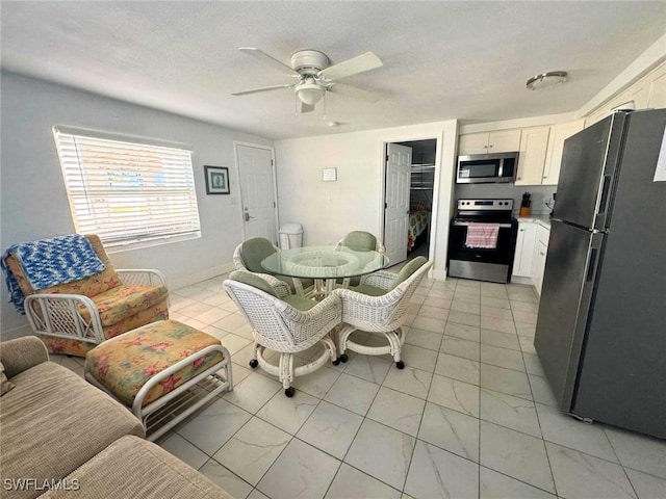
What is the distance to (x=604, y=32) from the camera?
1.57 metres

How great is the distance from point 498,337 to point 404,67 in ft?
8.01

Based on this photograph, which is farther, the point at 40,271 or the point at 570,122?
the point at 570,122

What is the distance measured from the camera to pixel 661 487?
1179 mm

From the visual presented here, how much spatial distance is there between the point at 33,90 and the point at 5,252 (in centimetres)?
141

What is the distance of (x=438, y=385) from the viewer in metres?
1.82

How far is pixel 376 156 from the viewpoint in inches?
162

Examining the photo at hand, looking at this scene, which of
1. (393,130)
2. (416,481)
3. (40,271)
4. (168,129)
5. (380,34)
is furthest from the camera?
(393,130)

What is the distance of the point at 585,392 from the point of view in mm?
1444

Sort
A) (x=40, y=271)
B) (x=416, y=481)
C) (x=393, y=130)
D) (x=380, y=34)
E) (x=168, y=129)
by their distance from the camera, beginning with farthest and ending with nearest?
(x=393, y=130) > (x=168, y=129) > (x=40, y=271) > (x=380, y=34) > (x=416, y=481)

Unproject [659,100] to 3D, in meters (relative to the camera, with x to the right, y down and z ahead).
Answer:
(2.23, -1.02, 1.78)

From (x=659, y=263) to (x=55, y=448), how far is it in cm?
257

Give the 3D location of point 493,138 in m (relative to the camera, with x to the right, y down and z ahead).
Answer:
(2.29, -1.58, 3.72)

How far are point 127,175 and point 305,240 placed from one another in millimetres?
2859

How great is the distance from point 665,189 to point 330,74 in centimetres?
177

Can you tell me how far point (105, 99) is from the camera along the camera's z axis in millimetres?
2713

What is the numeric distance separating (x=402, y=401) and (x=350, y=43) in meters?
2.32

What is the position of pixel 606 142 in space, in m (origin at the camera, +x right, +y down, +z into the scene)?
(1.32, -0.52, 1.26)

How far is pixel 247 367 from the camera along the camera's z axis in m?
2.04

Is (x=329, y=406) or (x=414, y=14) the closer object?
(x=414, y=14)

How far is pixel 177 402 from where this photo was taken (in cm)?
168

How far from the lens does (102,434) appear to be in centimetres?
99

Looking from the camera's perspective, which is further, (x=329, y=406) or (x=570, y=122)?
(x=570, y=122)
